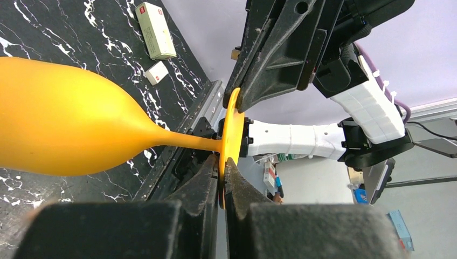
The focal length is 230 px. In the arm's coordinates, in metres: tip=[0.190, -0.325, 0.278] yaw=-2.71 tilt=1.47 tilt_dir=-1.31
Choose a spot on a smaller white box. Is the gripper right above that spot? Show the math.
Smaller white box: pixel (156, 73)
Going straight down, the gripper lands at: (29, 202)
Offset right in the image ≈ 0.127 m
Offset up in the image ≈ 0.287 m
Image right, in the arm's axes = (cos(yaw), sin(yaw)) = (cos(-2.71), sin(-2.71)) = (-0.908, -0.418)
Image up, in the arm's axes = (-sin(yaw), cos(yaw)) = (0.418, -0.908)
Move = offset right × image right + offset up × image up = 0.127 × (-0.908, -0.418) + 0.287 × (0.418, -0.908) = (0.005, -0.314) m
Target = tip + move = (0.190, -0.325) + (0.005, -0.314) = (0.195, -0.639) m
Length of the move = √(0.005² + (-0.314)²) = 0.314 m
Lined up (within 0.02 m)? 0.314 ≥ 0.02, so no
